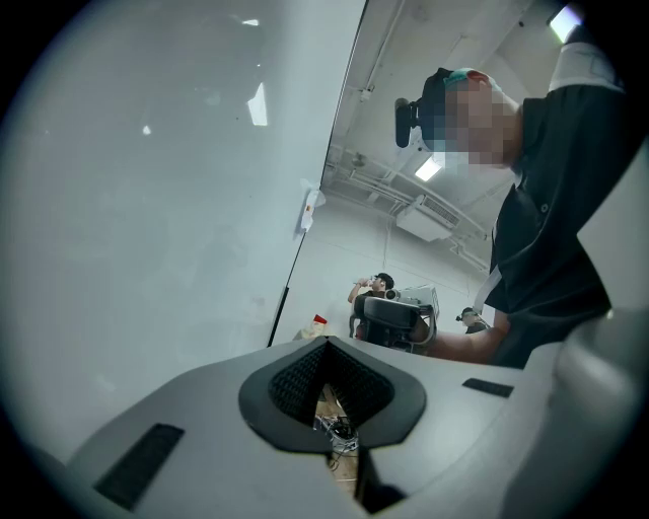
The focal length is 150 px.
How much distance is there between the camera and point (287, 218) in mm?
360

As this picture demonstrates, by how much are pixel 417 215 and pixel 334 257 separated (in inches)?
60.26

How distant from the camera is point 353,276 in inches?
93.83

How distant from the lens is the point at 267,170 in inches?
6.66

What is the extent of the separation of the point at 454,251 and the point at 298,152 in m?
3.62

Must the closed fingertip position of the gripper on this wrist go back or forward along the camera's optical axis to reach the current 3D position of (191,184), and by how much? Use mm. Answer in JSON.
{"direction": "back", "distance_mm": 37}

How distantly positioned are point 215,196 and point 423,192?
9.104 feet

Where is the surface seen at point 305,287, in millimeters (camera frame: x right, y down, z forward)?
(-275, 377, 2189)

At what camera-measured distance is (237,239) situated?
0.16 metres

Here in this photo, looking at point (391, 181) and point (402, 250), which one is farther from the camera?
point (402, 250)

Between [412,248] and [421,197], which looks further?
[412,248]

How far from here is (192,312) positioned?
0.11m

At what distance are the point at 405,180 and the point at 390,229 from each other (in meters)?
0.94

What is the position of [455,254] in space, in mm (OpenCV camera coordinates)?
(3158, -158, 3031)

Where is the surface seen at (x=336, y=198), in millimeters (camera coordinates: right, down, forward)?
(207, -1146, 2640)

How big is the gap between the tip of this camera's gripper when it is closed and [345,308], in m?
2.26

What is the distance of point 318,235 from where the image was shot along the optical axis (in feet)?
7.92

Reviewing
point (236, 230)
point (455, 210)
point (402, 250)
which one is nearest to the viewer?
point (236, 230)

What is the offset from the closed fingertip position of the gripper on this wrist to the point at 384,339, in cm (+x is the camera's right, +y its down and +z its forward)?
(8.1, 6.2, 9.4)

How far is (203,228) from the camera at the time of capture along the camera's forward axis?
10.1cm

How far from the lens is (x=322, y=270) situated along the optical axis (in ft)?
7.55

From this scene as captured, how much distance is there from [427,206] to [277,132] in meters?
2.58

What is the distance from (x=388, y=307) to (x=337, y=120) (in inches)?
82.94

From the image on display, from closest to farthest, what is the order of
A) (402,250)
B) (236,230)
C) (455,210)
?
(236,230)
(455,210)
(402,250)

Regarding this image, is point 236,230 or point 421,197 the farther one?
point 421,197

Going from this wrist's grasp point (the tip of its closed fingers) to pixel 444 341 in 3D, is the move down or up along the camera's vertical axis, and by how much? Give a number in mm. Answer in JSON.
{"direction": "down", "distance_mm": 102}

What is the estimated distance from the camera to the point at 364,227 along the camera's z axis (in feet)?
8.63
